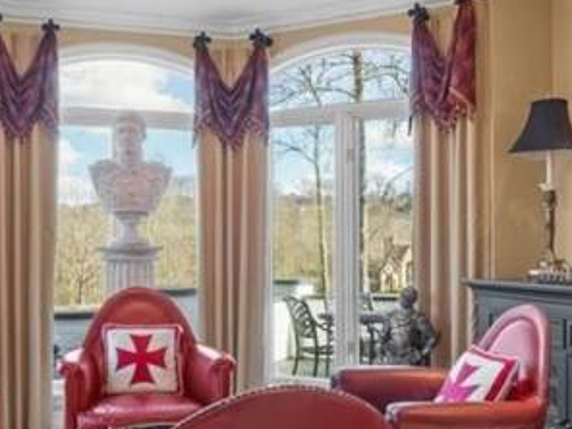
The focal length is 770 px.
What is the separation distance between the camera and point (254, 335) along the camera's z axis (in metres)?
4.92

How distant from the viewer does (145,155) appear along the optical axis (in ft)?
16.5

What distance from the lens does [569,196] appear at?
161 inches

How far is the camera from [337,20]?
16.1 feet

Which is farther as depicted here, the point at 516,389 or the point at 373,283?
the point at 373,283

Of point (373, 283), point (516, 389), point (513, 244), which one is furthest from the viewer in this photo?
point (373, 283)

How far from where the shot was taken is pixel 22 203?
453 centimetres

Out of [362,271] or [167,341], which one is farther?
[362,271]

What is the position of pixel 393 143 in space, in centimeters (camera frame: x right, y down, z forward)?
(66, -44, 491)

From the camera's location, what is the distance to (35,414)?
14.9 feet

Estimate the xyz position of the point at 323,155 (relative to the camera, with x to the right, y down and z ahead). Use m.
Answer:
(0.23, -0.38, 5.09)

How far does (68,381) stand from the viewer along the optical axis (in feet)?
11.2

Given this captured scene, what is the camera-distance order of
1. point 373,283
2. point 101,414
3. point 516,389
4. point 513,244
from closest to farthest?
point 516,389 < point 101,414 < point 513,244 < point 373,283

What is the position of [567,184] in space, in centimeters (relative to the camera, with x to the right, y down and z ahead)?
(143, -15, 409)

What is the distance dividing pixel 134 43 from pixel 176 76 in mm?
365

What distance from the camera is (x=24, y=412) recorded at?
14.8 feet

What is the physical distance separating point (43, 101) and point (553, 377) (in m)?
3.19

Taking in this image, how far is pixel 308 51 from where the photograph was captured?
499 cm

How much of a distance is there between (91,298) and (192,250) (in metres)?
0.74

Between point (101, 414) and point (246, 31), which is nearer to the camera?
point (101, 414)

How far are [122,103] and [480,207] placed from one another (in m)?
2.41

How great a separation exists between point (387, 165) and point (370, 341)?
1110 millimetres

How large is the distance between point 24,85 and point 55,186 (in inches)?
24.5
